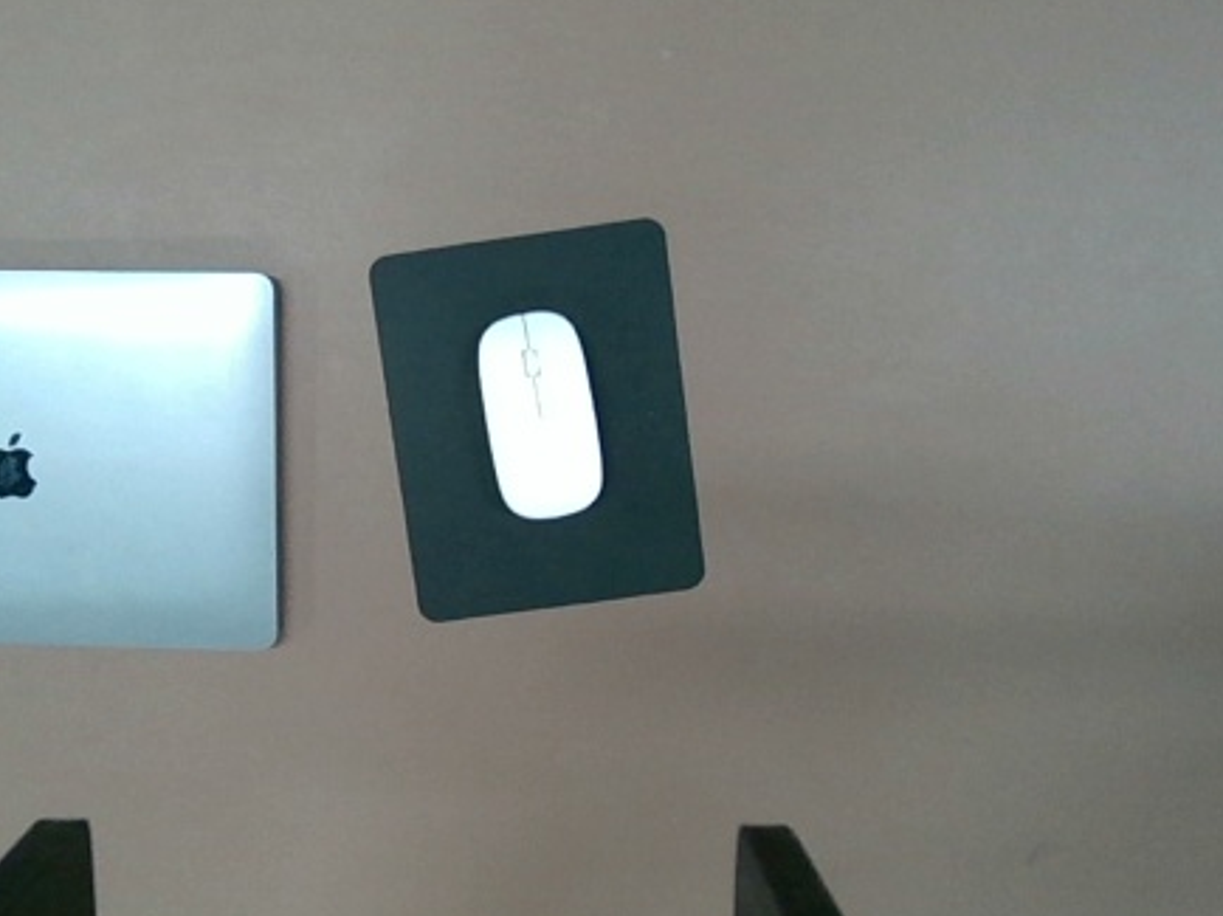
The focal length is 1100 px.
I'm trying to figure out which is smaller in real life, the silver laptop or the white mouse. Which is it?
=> white mouse
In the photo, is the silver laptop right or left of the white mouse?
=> left
